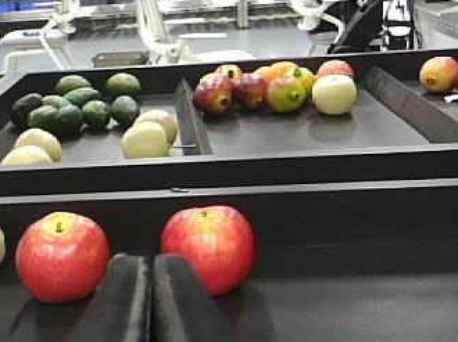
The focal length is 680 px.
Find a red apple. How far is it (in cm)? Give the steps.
Location: (63, 254)
Endpoints: (21, 278), (105, 236)
Span in pixels = √((105 − 21)² + (278 − 236)²) = 94 px
Real span ≈ 9.5 cm
Depth = focal length × real span ÷ span in pixels = 680 × 9.5 ÷ 94 = 68.7 cm
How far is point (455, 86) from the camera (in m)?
1.402
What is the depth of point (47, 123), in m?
1.318
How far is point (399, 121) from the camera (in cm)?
128.8
